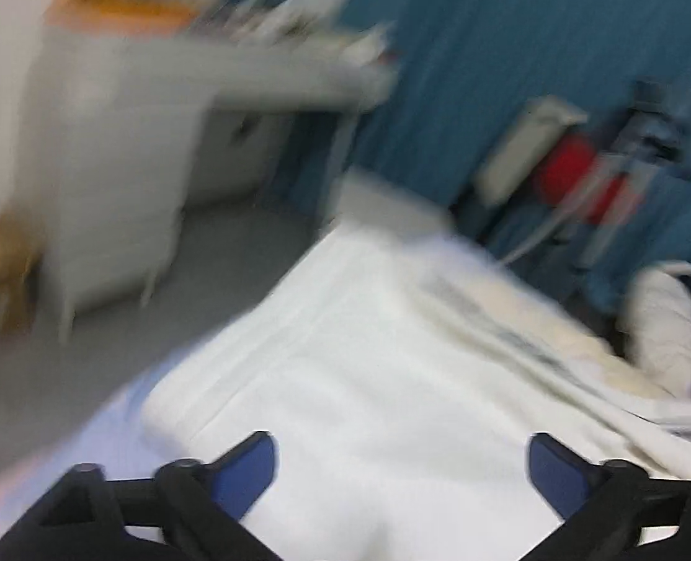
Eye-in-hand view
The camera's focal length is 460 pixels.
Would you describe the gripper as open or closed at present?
It is open.
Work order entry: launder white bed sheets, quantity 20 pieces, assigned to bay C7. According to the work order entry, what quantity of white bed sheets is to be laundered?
The quantity to be laundered is 20 pieces.
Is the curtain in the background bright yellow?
No, it is blue.
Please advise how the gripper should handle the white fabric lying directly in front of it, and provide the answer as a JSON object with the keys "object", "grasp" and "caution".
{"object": "white fabric", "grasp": "pinch a raised fold or a free edge between the two fingers", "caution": "lift slowly so that the fabric does not snag or drag other items along"}
Compared with the surface at <448, 93>, is the white desk seen at <151, 145> closer to the camera?
yes
